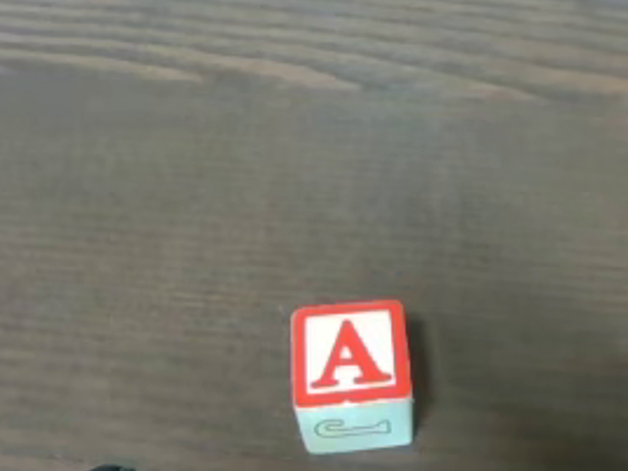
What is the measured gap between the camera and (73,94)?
1.044ft

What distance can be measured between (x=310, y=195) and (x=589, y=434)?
12.6cm

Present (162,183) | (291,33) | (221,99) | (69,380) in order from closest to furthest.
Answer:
(69,380)
(162,183)
(221,99)
(291,33)

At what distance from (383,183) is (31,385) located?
12.5 cm

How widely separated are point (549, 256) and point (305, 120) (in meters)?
0.108

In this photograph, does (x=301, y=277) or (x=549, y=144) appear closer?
(x=301, y=277)

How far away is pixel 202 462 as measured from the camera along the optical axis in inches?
8.66

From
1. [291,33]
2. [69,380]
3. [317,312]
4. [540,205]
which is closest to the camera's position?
[317,312]

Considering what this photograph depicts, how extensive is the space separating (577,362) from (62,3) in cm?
26.5

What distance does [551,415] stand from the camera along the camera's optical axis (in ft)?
0.699

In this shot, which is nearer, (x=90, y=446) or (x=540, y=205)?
(x=90, y=446)

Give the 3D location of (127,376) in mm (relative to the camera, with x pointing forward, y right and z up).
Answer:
(240, -52, -41)

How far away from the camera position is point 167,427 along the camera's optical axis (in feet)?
0.747

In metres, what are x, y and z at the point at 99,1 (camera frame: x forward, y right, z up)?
(0.355, -0.088, 0.100)

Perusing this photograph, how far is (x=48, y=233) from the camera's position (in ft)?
0.908

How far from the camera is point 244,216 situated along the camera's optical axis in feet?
0.893

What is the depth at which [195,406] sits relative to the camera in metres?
0.231

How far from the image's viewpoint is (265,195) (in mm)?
277

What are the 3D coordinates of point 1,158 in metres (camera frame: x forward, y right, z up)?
(0.300, -0.107, 0.027)

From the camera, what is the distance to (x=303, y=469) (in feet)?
0.703

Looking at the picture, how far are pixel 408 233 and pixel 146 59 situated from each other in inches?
5.40

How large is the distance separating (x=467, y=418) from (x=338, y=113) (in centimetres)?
13.4
